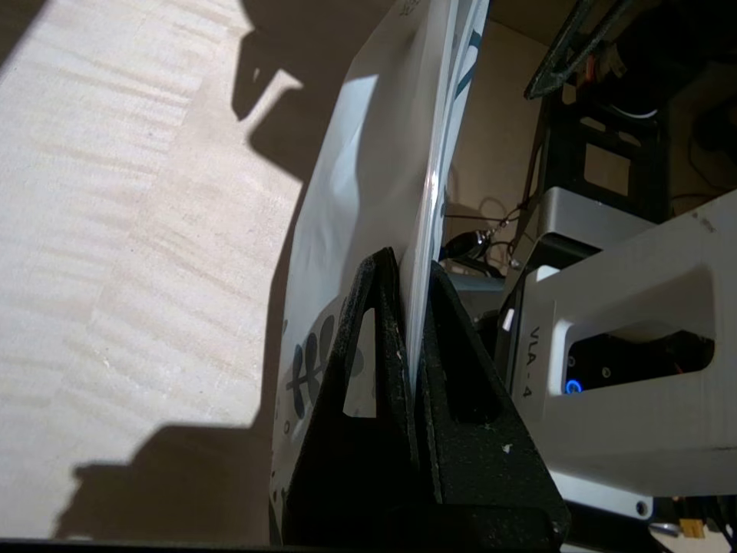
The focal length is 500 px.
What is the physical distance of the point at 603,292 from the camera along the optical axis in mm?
356

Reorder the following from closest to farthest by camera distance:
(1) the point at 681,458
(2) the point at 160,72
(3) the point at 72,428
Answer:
(3) the point at 72,428
(2) the point at 160,72
(1) the point at 681,458

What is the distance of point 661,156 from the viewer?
0.55 m

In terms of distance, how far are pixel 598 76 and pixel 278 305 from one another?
46.5cm

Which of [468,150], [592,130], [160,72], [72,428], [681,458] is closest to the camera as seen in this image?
[72,428]

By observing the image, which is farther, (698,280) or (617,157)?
(617,157)

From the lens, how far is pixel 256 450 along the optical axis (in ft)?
0.67

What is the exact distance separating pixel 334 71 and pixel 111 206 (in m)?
0.14

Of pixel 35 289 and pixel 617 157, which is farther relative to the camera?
pixel 617 157

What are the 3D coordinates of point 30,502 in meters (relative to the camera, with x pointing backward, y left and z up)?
(-0.172, 0.121, -0.081)

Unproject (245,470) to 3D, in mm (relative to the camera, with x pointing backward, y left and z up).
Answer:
(-199, 50, -79)

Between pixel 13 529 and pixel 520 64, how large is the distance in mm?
1551

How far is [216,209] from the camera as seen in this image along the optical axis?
0.748 ft

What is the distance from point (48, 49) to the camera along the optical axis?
0.734ft

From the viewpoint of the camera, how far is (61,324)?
192 millimetres

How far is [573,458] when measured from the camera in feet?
1.10

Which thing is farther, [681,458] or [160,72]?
[681,458]

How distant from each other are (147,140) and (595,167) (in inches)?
17.60

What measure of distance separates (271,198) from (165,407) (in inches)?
4.15

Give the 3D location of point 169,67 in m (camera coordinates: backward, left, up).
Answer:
(-0.241, 0.097, 0.102)

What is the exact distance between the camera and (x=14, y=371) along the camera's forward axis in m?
0.18

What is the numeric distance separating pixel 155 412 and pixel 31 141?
128 mm

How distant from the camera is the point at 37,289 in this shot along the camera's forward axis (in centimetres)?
19.3
